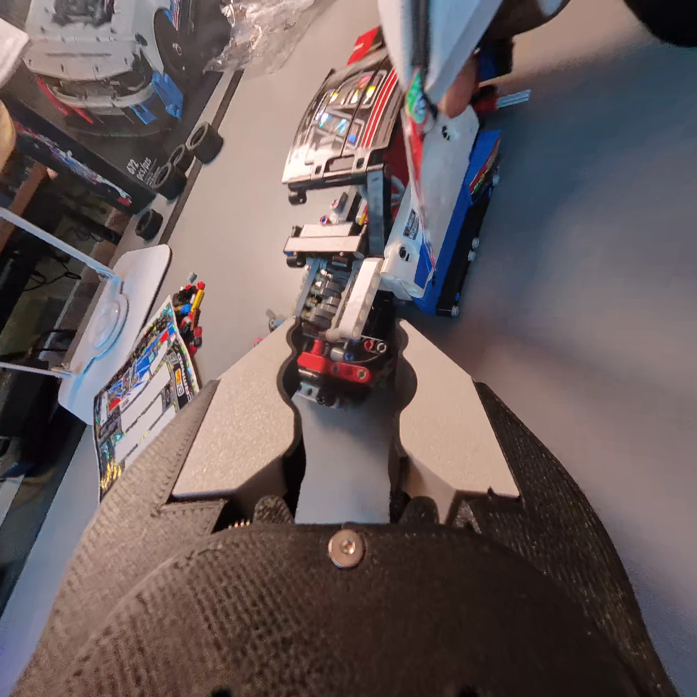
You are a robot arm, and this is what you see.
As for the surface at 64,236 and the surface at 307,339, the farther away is the surface at 64,236.
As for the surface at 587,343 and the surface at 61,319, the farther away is the surface at 61,319.
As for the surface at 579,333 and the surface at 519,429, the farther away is the surface at 579,333.
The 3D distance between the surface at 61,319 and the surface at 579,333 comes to 406.6 cm.
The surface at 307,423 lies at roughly 18.3 cm from the camera.
